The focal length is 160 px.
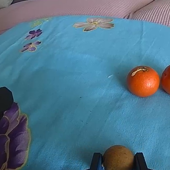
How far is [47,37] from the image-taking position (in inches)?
12.52

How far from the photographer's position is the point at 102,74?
0.201 m

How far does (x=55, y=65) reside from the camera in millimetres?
234

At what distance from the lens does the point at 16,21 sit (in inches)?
24.13

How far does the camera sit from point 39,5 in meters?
0.644

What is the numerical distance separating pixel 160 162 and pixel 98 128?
0.064 metres

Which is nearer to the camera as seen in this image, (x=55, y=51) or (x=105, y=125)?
(x=105, y=125)

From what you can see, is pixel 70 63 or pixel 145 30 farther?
pixel 145 30

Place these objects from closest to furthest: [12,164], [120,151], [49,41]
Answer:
[120,151]
[12,164]
[49,41]

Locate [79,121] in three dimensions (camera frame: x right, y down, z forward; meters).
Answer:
(-0.005, 0.035, 0.153)

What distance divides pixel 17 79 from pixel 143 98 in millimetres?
179

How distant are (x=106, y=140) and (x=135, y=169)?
0.138 feet

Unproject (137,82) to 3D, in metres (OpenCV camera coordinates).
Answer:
(0.053, -0.003, 0.156)

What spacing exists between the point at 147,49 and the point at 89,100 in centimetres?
12.9

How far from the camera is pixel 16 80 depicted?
0.227 m

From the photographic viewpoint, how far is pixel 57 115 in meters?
0.164

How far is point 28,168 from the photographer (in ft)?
0.406
